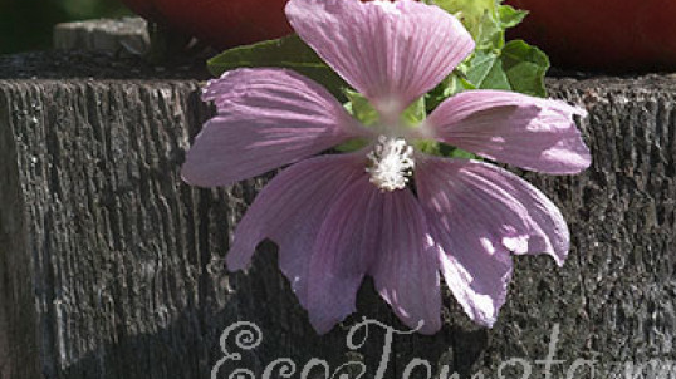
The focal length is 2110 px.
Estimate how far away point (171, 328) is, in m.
0.48
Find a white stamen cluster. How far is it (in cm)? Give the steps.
Position in the image: (391, 163)
Opposite edges: (387, 191), (393, 138)
Size in pixels = √((393 - 387)² + (191 - 138)²) = 53 px
Real size ≈ 1.1 cm
Depth = focal length · real size / size in pixels = 2110 · 1.1 / 53 = 43.8 cm
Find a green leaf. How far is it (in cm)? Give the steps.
Position in the image: (282, 59)
Opposite edges: (209, 59), (344, 82)
Size in pixels = √((344 - 209)² + (82 - 59)²) = 137 px
Real size ≈ 2.9 cm
Depth = focal length · real size / size in pixels = 2110 · 2.9 / 137 = 44.7 cm
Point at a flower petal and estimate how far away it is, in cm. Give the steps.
Position in the image: (381, 45)
Opposite edges: (288, 18), (461, 60)
Size in pixels = √((461 - 288)² + (60 - 18)²) = 178 px
Real size ≈ 3.6 cm
Depth = focal length · real size / size in pixels = 2110 · 3.6 / 178 = 42.7 cm
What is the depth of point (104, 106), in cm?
47.4
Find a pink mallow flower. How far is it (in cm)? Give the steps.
Position in the image: (390, 168)
Opposite edges: (205, 97), (567, 232)
Size in pixels = √((567 - 205)² + (232 - 97)²) = 386 px
Real size ≈ 8.2 cm
Depth = focal length · real size / size in pixels = 2110 · 8.2 / 386 = 44.8 cm
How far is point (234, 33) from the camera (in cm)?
48.3
